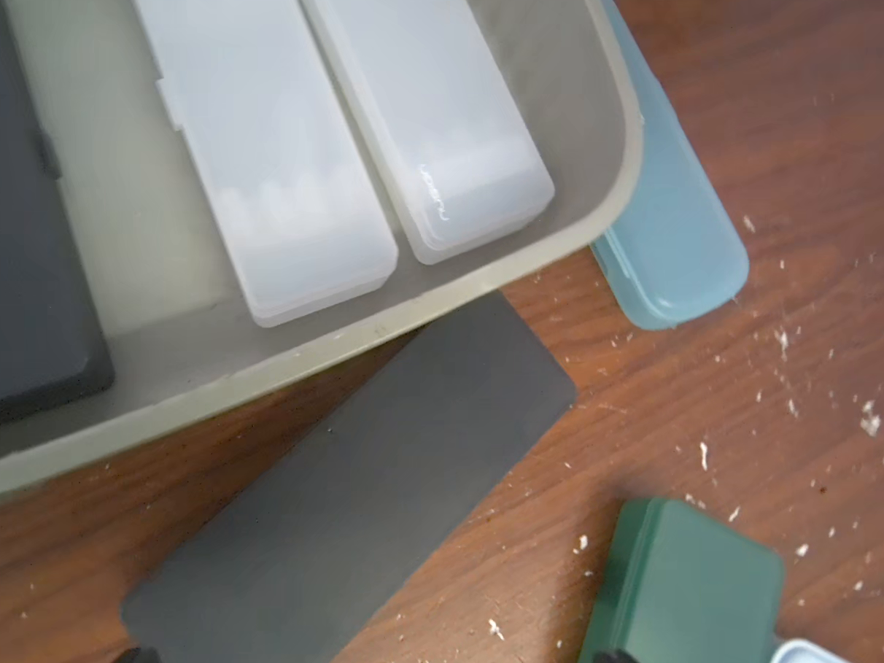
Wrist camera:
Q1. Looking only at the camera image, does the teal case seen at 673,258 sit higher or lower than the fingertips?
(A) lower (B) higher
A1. B

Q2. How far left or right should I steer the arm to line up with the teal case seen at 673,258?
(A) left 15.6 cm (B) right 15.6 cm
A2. B

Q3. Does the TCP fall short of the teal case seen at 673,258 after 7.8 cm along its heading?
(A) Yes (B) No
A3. A

